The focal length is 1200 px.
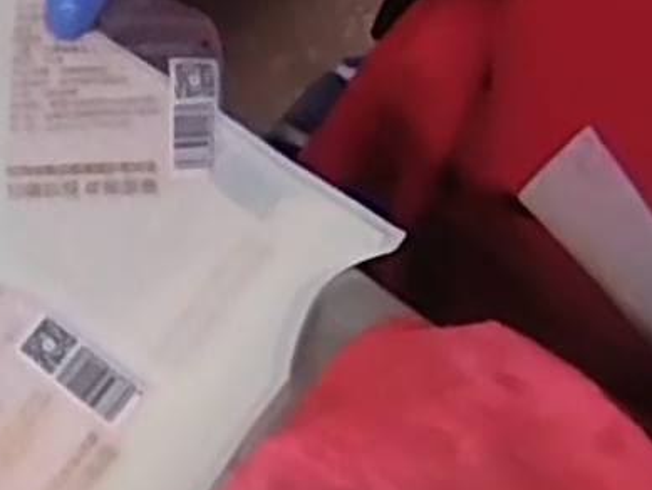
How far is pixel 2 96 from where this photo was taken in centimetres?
38.5

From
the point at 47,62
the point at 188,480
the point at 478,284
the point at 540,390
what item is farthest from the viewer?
the point at 478,284

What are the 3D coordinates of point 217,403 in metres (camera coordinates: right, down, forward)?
(-0.032, 0.046, 0.352)

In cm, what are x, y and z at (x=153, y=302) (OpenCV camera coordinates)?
(-5.3, 1.8, 36.5)

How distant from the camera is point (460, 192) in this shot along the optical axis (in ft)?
1.477

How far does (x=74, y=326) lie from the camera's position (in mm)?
364

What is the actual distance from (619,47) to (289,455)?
0.143 m

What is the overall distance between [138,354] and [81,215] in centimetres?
4.8

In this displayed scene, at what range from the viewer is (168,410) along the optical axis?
35.3 centimetres

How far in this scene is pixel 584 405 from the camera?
1.010 feet

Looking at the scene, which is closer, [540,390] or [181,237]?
[540,390]

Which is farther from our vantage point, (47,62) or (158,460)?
(47,62)

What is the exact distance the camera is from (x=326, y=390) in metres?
0.334

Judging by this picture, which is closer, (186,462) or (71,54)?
(186,462)

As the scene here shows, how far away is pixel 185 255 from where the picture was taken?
369mm

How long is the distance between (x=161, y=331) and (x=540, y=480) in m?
0.122

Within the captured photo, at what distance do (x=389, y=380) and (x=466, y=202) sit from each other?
0.142m

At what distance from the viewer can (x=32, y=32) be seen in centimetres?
38.8

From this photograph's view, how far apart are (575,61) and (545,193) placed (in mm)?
47

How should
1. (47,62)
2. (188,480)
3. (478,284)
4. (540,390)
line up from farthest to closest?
(478,284) > (47,62) > (188,480) > (540,390)

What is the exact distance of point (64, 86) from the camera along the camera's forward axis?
1.265 ft

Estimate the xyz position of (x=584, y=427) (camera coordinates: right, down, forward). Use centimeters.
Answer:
(6.5, 4.6, 30.7)

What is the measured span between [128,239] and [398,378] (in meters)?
0.102
